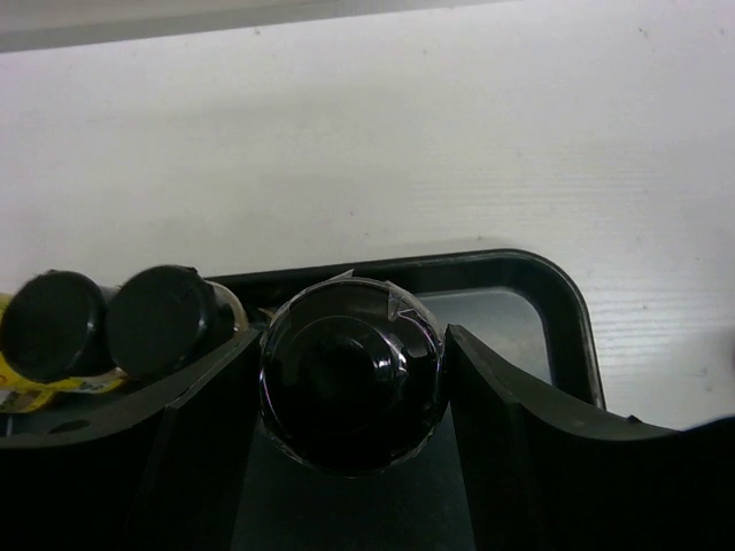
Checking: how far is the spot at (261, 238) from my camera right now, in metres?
0.27
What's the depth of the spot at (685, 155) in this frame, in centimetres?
26
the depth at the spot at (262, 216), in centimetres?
28
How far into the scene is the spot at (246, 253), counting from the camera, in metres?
0.27
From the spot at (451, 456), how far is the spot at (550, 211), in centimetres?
15
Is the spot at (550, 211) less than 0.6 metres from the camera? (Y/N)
Y.
